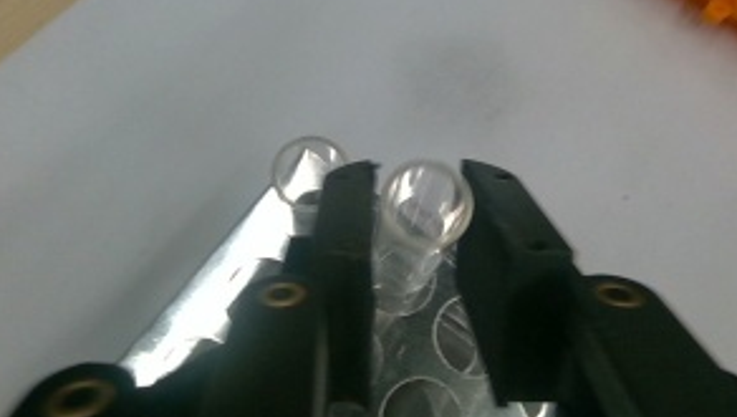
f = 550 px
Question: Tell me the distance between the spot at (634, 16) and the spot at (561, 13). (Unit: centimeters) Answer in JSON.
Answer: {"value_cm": 3.8}

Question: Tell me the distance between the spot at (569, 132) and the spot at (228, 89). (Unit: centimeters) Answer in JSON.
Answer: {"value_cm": 15.0}

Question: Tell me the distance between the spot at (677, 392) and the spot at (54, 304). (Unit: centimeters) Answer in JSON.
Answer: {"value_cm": 20.3}

